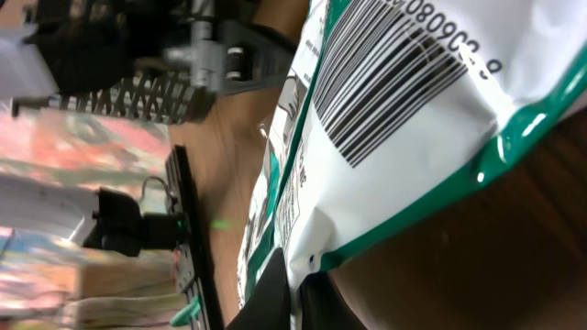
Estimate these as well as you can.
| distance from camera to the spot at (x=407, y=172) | 0.07m |
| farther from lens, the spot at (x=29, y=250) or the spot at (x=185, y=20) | The spot at (x=29, y=250) |
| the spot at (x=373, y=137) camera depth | 0.07m |
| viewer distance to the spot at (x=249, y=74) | 0.27m |
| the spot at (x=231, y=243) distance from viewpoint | 0.43m |
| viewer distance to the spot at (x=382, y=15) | 0.07m |
